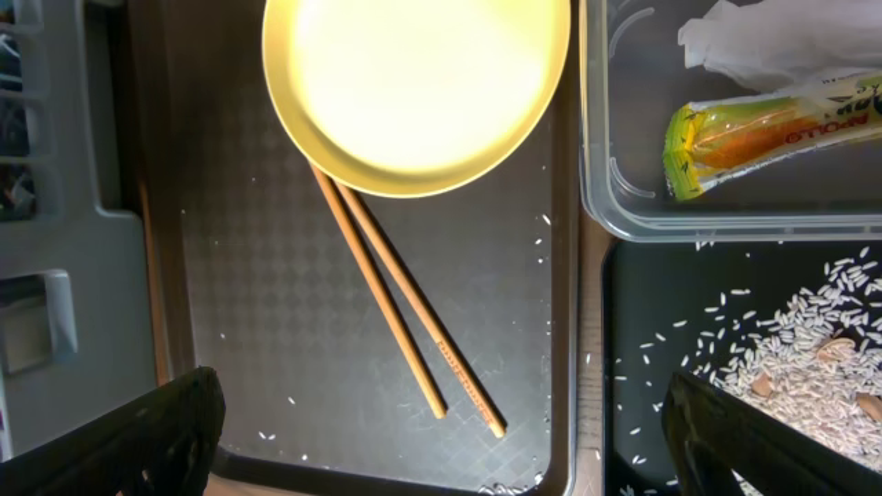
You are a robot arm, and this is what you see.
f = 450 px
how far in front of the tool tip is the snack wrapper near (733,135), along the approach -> 15.1 centimetres
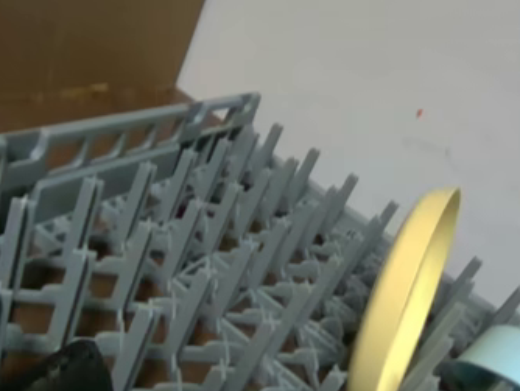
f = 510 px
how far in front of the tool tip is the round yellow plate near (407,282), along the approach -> 16.6 centimetres
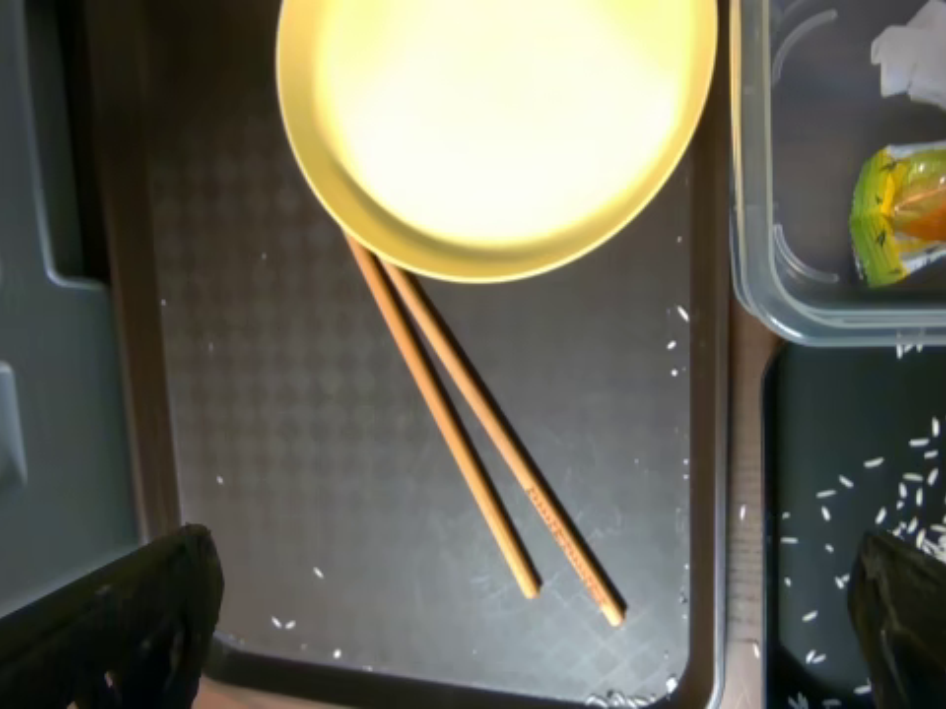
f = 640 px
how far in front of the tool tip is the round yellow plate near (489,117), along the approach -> 22.2 centimetres
